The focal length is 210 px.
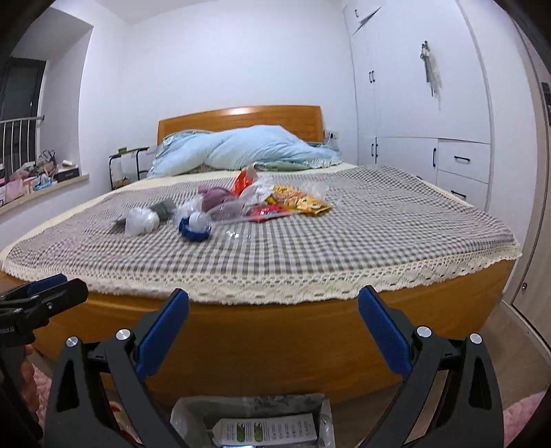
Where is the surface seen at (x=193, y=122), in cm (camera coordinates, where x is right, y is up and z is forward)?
(-85.5, 111.6, 192.8)

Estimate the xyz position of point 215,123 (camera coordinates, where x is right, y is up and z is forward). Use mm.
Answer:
(-609, 1079, 1950)

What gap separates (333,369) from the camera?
0.275 metres

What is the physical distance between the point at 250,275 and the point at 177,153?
1.688 meters

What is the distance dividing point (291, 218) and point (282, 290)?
0.709ft

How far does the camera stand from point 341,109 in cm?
202.5

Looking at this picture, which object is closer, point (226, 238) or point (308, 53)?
point (226, 238)

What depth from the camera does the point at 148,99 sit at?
5.933 ft

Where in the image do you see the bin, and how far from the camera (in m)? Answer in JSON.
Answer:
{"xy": [324, 407], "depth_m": 0.266}

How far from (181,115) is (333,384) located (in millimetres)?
2469

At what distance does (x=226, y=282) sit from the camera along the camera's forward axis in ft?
0.755

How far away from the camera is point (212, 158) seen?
4.894 ft

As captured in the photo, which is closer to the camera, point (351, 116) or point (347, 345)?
point (347, 345)

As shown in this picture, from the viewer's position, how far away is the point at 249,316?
22.0 cm

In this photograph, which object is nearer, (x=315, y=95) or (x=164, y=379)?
(x=164, y=379)

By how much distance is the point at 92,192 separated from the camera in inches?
58.37

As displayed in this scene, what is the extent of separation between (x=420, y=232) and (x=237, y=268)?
1.042ft

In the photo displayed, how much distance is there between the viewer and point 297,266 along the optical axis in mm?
251
